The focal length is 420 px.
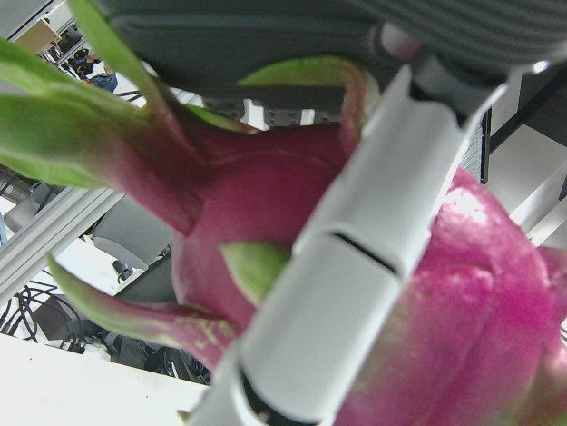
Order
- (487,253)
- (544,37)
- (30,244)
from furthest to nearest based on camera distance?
(30,244), (487,253), (544,37)

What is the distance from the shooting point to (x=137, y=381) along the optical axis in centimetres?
94.7

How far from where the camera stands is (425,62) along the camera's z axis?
72 mm

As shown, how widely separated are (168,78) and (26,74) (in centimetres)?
3.1

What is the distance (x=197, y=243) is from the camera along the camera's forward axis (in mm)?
98

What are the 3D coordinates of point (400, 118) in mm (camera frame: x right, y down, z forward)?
(21, -17, 75)

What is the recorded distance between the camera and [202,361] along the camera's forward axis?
10.4 cm

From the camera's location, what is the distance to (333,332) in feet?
0.23

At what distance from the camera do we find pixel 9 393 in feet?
2.06

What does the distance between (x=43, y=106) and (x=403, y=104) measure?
7.5 centimetres

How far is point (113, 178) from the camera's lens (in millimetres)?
95

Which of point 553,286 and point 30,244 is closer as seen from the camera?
point 553,286

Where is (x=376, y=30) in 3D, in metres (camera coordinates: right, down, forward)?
(0.017, -0.034, 0.078)

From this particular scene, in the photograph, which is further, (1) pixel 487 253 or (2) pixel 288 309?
(1) pixel 487 253

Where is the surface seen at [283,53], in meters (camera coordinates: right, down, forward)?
(0.000, -0.033, 0.087)

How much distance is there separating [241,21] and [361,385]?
79 mm

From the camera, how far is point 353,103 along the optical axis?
0.300 feet

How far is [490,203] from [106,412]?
0.86m

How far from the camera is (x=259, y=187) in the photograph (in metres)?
0.09

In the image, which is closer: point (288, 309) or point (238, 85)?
point (288, 309)

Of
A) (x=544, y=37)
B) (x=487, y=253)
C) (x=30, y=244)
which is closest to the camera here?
(x=544, y=37)

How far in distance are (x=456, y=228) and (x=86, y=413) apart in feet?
2.70

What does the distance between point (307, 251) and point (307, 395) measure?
2.4 centimetres
